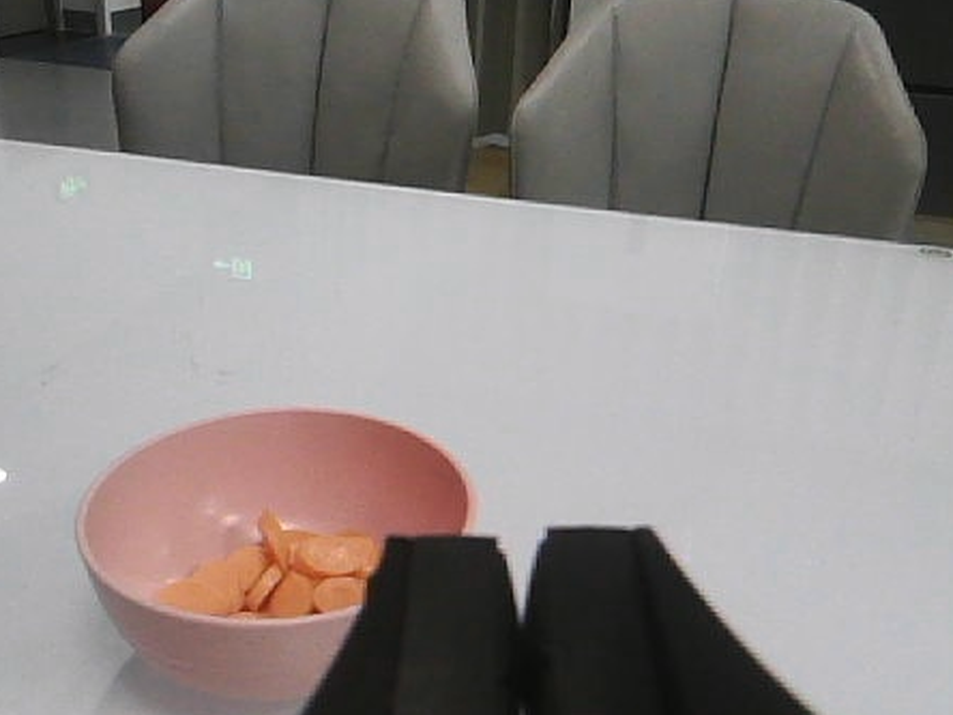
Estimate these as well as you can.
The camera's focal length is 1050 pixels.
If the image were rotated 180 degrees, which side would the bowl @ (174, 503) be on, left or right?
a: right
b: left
a
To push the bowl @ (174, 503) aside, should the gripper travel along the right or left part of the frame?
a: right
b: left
b
